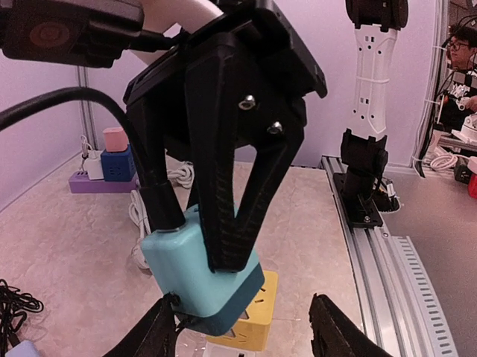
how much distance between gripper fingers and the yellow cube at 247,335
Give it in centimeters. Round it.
14

